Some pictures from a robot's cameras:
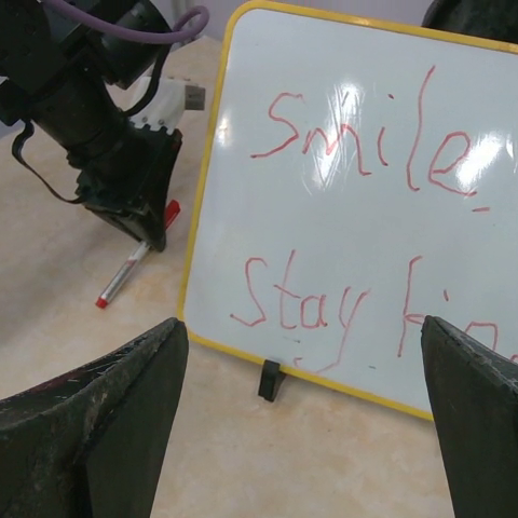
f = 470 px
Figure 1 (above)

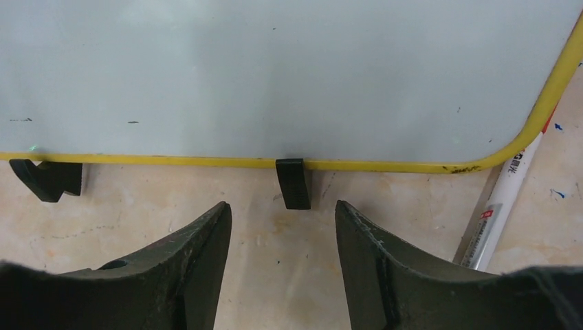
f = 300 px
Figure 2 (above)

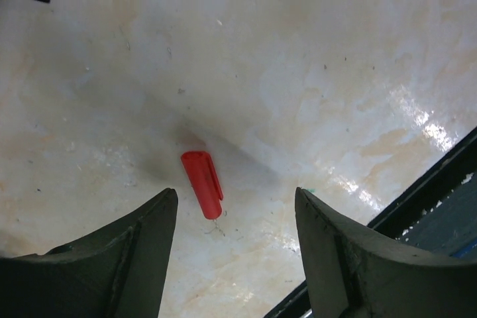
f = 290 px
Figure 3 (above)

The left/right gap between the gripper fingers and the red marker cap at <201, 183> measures 0.018m to the left.
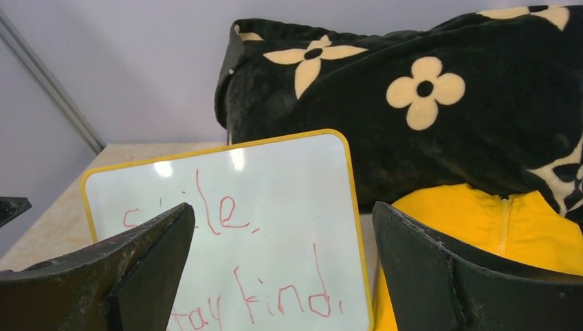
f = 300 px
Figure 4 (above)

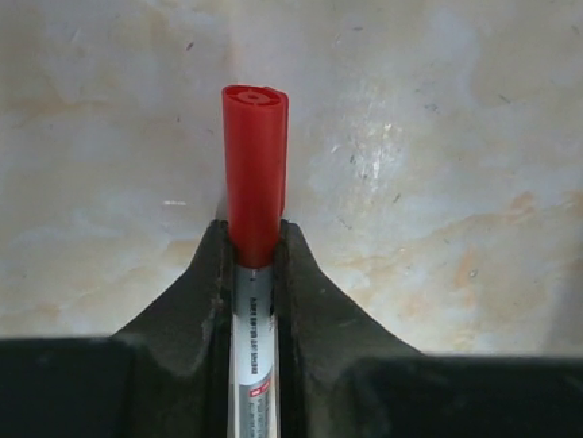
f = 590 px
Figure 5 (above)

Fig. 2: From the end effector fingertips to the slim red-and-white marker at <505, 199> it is 0.105m.
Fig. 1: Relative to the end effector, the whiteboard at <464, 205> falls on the right.
